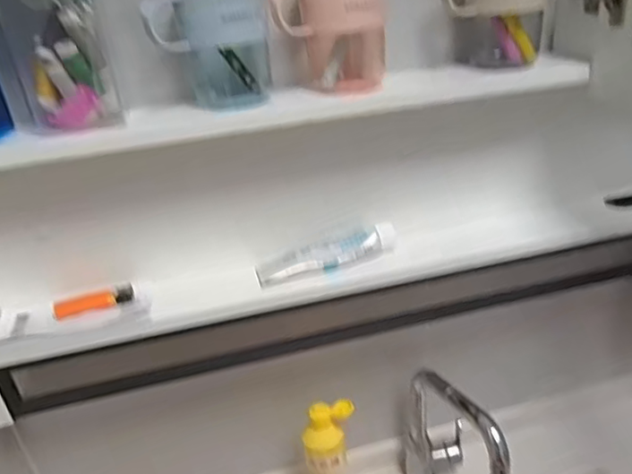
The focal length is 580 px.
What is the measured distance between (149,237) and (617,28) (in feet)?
1.73

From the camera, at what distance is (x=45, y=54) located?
0.52 metres

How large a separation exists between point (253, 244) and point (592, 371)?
26.52 inches

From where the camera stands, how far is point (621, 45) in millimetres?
555

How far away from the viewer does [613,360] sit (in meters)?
0.97

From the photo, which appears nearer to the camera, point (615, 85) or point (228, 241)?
point (615, 85)

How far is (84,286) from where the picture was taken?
661 millimetres

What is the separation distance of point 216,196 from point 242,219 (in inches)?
1.52

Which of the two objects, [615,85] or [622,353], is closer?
[615,85]

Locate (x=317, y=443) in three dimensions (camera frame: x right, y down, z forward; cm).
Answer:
(0.2, 25.8, 70.2)

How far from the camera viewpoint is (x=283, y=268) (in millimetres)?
663

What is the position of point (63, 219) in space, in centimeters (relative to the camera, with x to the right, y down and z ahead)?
(-27.1, -1.7, 63.7)

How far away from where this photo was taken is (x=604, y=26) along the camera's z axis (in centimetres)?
57.0

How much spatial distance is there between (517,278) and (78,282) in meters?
0.56

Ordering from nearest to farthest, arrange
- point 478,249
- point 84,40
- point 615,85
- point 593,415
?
1. point 84,40
2. point 615,85
3. point 478,249
4. point 593,415

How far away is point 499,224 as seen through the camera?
0.72 meters

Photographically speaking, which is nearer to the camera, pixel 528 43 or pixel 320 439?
pixel 528 43

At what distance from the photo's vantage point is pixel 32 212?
62.5 centimetres

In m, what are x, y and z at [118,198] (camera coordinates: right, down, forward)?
(-0.215, -0.041, 0.647)

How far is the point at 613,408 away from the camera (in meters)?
0.95

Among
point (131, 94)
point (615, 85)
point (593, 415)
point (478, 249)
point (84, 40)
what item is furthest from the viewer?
point (593, 415)

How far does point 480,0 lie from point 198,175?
347 millimetres

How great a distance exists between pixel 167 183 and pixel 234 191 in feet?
0.24
